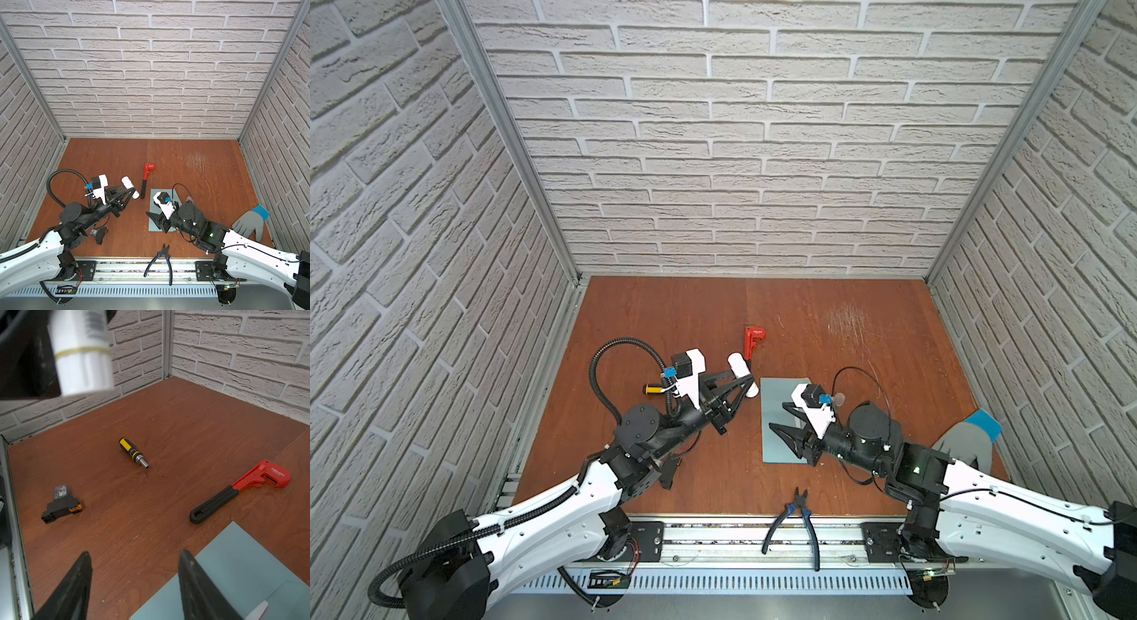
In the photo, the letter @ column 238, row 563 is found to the right of the gripper.
